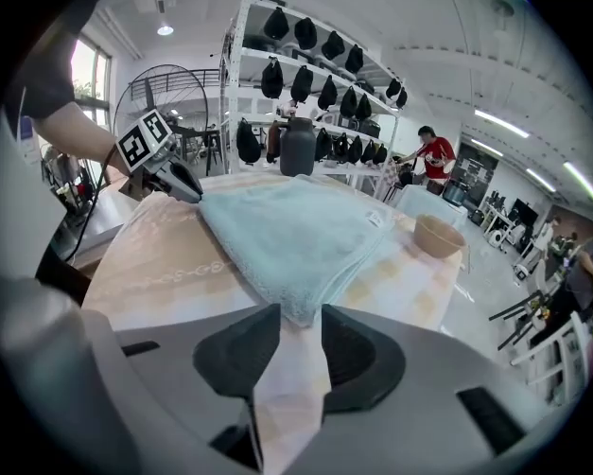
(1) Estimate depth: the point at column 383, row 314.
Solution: 0.13 m
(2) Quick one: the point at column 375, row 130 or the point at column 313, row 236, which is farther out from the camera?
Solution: The point at column 375, row 130
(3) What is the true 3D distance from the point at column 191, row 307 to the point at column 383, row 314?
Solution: 0.21 m
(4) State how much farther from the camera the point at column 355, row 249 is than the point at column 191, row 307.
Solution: 0.06 m
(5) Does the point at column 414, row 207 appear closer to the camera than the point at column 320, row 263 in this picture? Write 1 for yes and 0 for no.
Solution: 0
